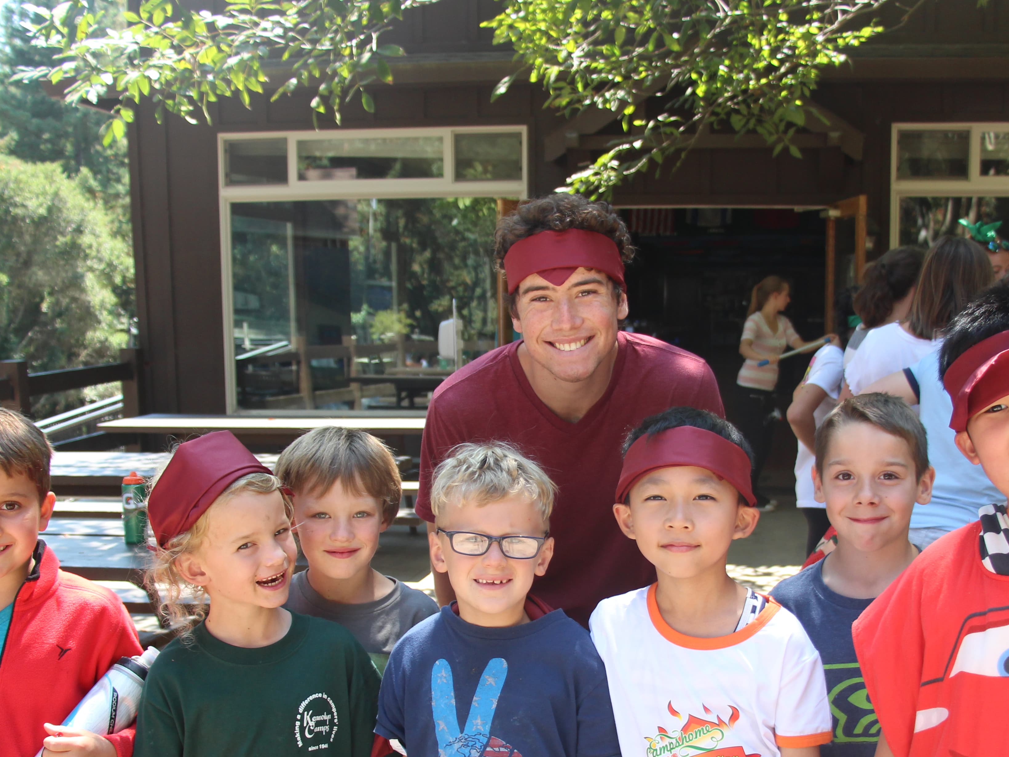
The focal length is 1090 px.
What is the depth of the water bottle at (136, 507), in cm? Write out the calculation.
Edges: (135, 471), (135, 544)
Physical span ≈ 29.6 cm
Span in the image = 544 − 471 = 73 px
Depth = focal length × physical span ÷ span in the image = 1090 × 29.6 ÷ 73 = 442.0 cm
